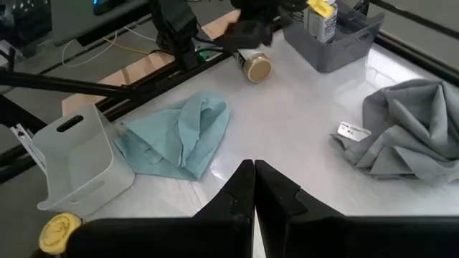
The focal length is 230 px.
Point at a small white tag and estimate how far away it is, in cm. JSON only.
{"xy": [354, 132], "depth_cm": 39.0}
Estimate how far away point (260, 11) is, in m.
0.333
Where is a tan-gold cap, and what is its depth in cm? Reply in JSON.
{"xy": [64, 223], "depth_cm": 30.6}
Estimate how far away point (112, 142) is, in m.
0.425
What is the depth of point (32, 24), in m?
2.835
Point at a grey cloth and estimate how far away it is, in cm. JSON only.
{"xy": [409, 150], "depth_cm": 31.3}
